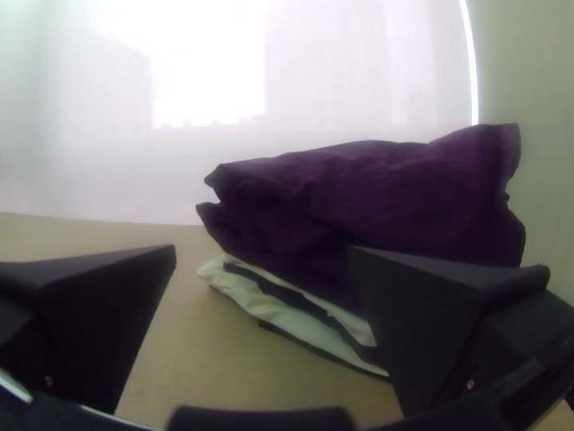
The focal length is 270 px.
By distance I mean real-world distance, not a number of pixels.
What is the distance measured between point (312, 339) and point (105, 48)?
82.8 centimetres

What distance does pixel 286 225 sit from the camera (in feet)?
0.761

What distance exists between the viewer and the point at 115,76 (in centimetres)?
56.2

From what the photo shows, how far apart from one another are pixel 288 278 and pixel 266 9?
0.624 metres

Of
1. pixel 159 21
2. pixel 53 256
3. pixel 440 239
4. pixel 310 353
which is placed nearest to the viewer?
pixel 440 239

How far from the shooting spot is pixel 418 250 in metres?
0.168

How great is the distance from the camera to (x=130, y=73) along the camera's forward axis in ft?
1.853

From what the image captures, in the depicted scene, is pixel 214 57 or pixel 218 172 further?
pixel 214 57

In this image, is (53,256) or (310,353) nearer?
(310,353)

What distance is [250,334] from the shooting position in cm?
26.8

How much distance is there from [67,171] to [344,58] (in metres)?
0.875

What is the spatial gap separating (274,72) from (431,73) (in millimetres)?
427

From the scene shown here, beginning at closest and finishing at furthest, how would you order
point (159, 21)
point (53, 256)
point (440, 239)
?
1. point (440, 239)
2. point (53, 256)
3. point (159, 21)

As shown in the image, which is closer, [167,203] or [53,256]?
[53,256]

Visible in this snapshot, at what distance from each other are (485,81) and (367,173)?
0.729 m

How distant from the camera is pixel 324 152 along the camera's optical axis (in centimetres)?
28.4

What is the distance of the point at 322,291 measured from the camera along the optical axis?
0.217 m

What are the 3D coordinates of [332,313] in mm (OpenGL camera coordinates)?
(39, -83, -219)

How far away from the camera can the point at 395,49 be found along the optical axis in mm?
568

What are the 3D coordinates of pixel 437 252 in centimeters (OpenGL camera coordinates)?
(9.9, -2.7, -16.0)

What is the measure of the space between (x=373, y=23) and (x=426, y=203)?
1.989 ft

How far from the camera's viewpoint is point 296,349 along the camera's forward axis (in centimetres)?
24.6

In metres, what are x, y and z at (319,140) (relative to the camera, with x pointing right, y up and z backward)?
(0.081, 0.182, -0.648)
